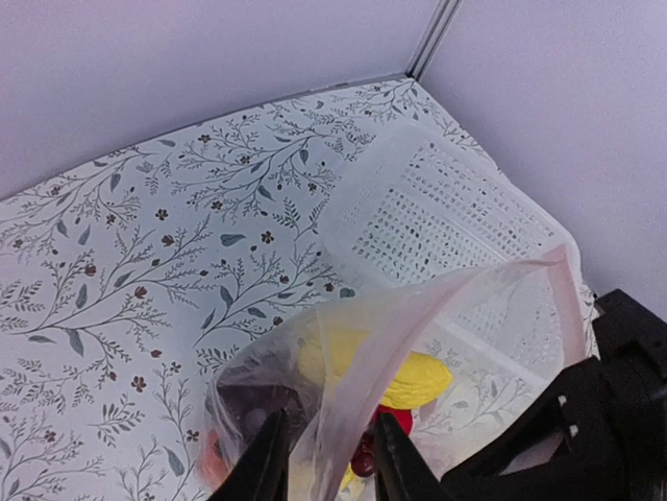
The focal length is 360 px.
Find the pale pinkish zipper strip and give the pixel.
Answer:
(417, 329)

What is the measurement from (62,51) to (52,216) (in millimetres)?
214

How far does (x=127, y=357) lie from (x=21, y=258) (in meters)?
0.205

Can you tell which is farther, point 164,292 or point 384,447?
point 164,292

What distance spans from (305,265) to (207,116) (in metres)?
0.301

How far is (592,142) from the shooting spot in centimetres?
51.5

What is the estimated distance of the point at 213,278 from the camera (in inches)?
15.79

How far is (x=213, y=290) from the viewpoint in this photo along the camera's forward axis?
0.394 m

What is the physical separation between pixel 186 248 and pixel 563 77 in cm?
69.0

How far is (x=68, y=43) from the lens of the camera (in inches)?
11.00

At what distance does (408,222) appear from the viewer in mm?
515

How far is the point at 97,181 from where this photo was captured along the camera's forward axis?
416 mm

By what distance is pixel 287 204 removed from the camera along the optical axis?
47.9cm

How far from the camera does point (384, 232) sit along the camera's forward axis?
19.52 inches

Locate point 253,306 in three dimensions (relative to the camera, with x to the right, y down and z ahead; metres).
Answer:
(-0.088, 0.069, 0.399)

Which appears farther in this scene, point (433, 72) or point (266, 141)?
point (433, 72)

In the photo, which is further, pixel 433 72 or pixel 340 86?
pixel 433 72

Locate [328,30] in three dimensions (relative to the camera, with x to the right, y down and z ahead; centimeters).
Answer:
(-0.2, -36.0, 52.2)
